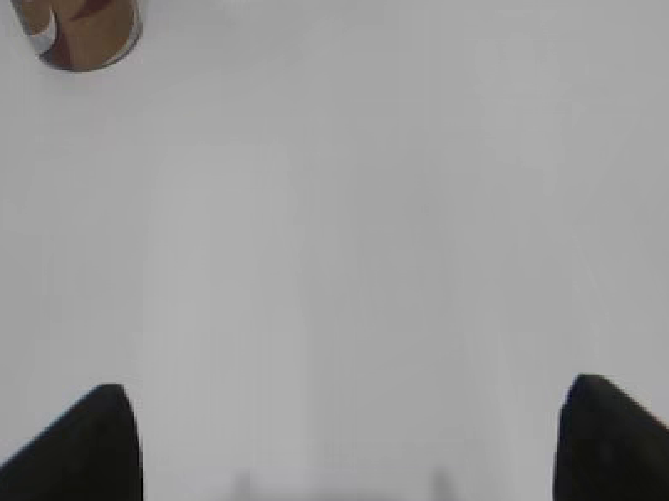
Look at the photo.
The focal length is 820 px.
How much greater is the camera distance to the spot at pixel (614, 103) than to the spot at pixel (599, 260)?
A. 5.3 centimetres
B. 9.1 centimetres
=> A.
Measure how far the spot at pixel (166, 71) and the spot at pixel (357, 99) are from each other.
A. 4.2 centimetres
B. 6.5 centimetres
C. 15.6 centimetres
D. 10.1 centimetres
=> D.
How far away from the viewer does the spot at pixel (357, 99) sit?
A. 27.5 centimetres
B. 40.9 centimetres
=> B.
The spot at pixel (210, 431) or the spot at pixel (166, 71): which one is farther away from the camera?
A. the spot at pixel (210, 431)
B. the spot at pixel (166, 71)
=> B.
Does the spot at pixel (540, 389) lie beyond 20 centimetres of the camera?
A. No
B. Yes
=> B.
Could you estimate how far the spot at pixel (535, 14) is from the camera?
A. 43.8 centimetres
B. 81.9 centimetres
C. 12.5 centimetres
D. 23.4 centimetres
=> A.
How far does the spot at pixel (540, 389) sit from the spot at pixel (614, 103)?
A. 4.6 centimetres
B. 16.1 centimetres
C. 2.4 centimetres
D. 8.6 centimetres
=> B.
